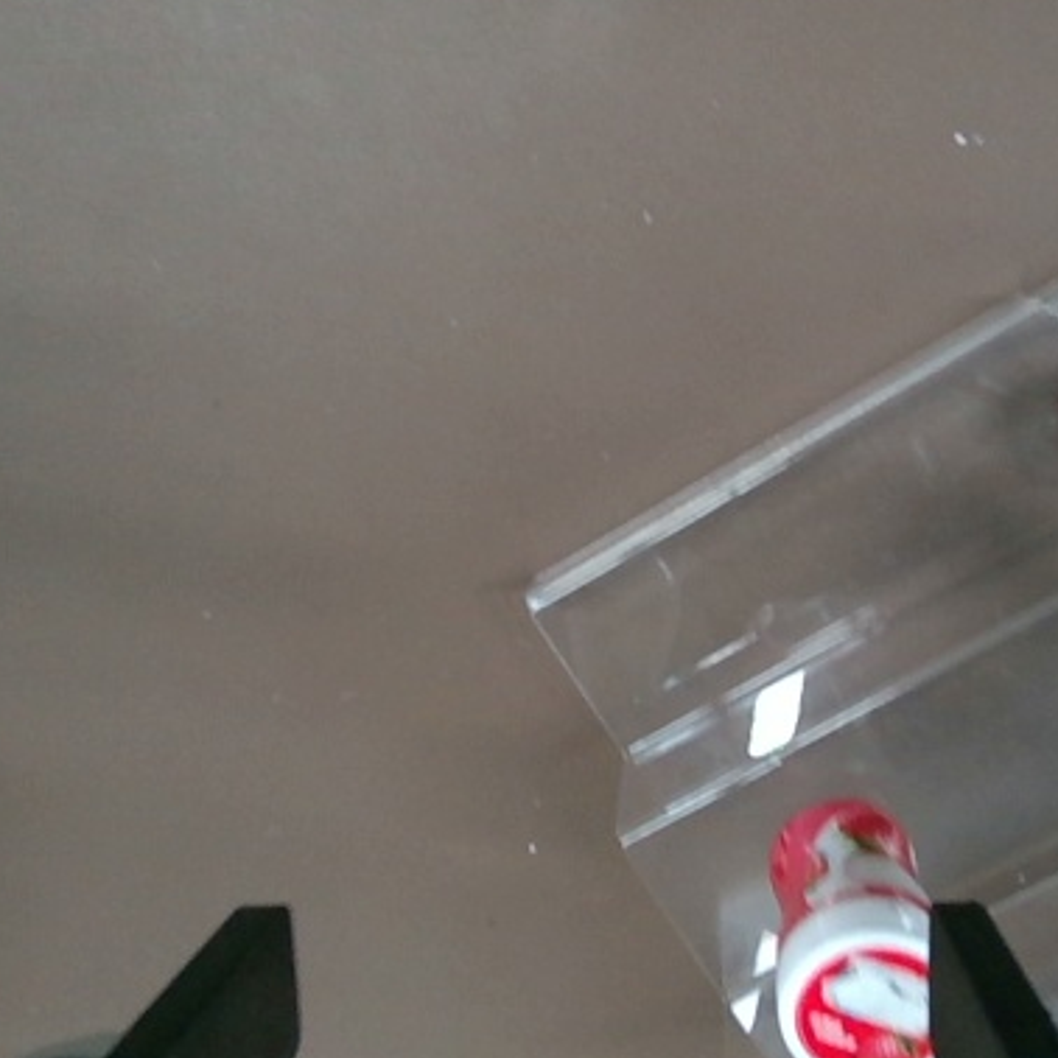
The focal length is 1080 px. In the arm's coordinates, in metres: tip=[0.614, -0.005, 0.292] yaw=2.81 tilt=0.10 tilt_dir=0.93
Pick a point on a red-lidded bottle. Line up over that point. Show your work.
Red-lidded bottle: pixel (855, 986)
Going straight down, the gripper lands at: (685, 511)
Gap right in the image ≈ 0.051 m
Gap up in the image ≈ -0.104 m
Image right, in the arm's axes = (cos(yaw), sin(yaw)) = (cos(2.81), sin(2.81)) = (-0.946, 0.326)
Image up, in the arm's axes = (-sin(yaw), cos(yaw)) = (-0.326, -0.946)
Move = gap right × image right + gap up × image up = 0.051 × (-0.946, 0.326) + (-0.104) × (-0.326, -0.946) = (-0.014, 0.115) m
Goal = tip + move = (0.614, -0.005) + (-0.014, 0.115) = (0.600, 0.110) m
Length of the move = √((-0.014)² + 0.115²) = 0.116 m
Lined up before moving (within 0.02 m)? 0.116 ≥ 0.02, so no
